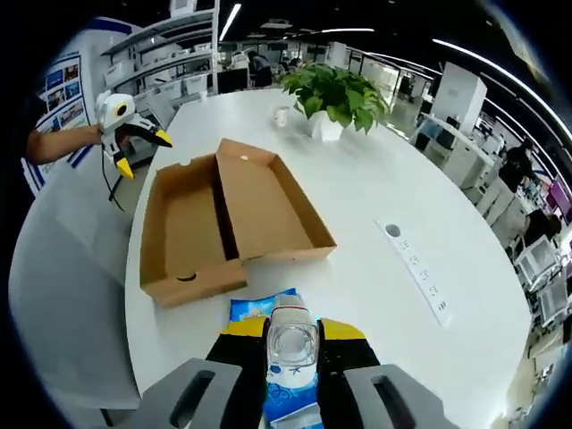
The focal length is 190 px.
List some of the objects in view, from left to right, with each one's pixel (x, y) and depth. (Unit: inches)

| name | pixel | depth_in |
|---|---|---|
| gray chair | [159, 105] | 27.9 |
| open cardboard box | [205, 217] | 14.7 |
| blue plastic packet | [240, 309] | 9.0 |
| white cup | [281, 116] | 26.4 |
| green potted plant | [332, 99] | 19.2 |
| white power strip | [413, 260] | 14.0 |

